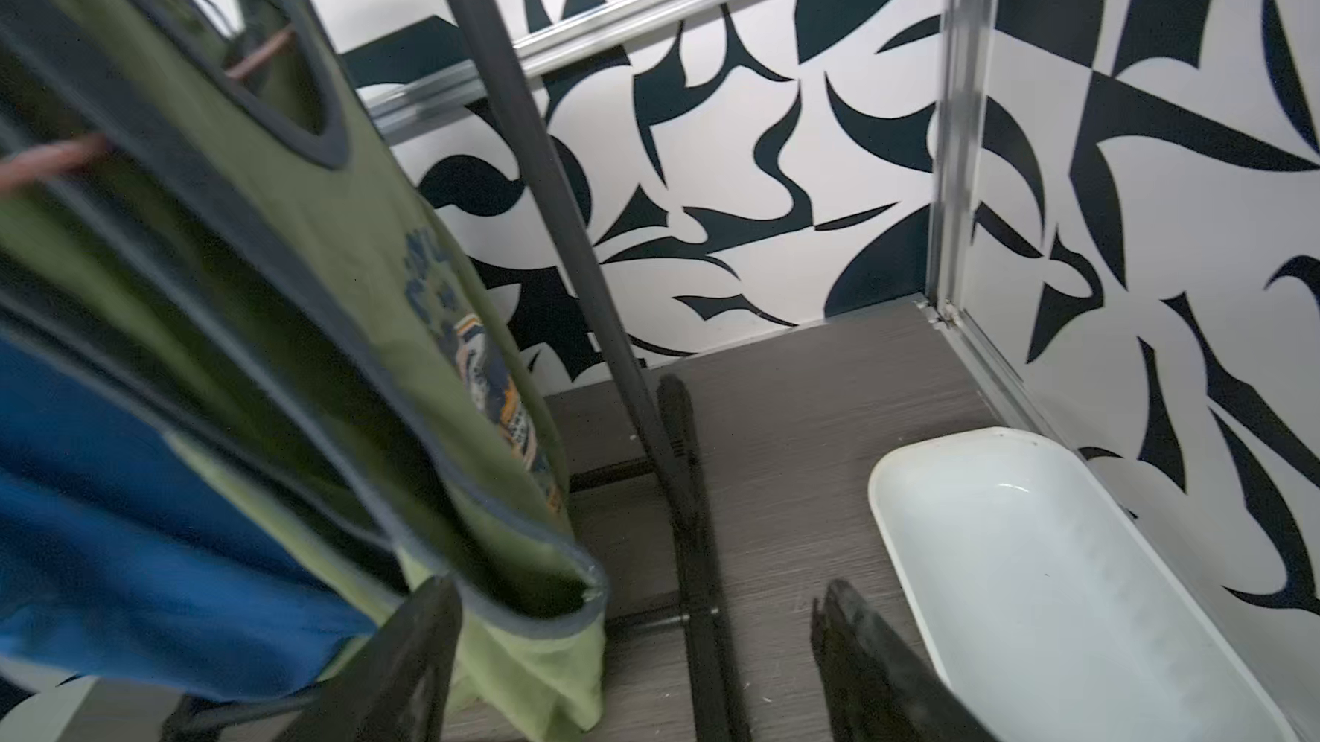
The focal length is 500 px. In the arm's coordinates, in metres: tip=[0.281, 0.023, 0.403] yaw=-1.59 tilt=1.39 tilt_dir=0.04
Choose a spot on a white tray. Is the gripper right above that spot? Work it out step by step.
White tray: pixel (1076, 648)
Spot straight below the gripper: below the picture
Error right in the picture ≈ 0.188 m
Error up in the picture ≈ 0.109 m
Picture right, in the arm's axes = (cos(yaw), sin(yaw)) = (cos(-1.59), sin(-1.59)) = (-0.019, -1.000)
Picture up, in the arm's axes = (-sin(yaw), cos(yaw)) = (1.000, -0.019)
Move = error right × picture right + error up × picture up = 0.188 × (-0.019, -1.000) + 0.109 × (1.000, -0.019) = (0.105, -0.190) m
New position = tip + move = (0.281, 0.023) + (0.105, -0.190) = (0.386, -0.167) m
Length of the move = √(0.105² + (-0.190)²) = 0.217 m
Lined up (within 0.02 m)? 0.217 ≥ 0.02, so no
